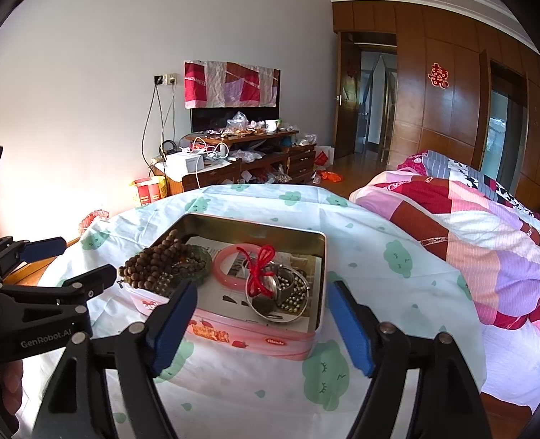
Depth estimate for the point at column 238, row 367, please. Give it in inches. I'd say 6.3in.
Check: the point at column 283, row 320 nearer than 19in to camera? yes
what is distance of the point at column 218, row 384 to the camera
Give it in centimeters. Approximately 14.3cm.
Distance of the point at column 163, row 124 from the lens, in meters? 1.337m.
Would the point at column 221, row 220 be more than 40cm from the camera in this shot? no
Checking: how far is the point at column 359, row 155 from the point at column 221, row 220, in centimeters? The distance is about 411.2cm.
